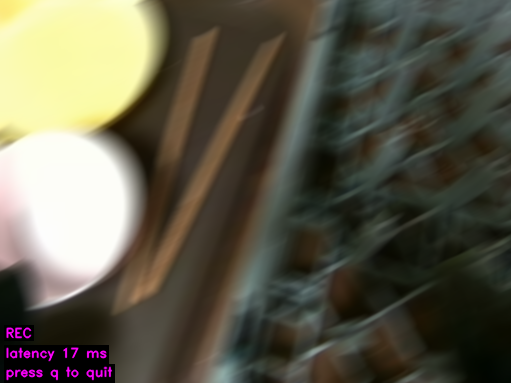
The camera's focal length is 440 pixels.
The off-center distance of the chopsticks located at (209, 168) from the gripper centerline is 0.014m left.
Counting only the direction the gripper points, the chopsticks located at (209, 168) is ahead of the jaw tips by 0.225m.
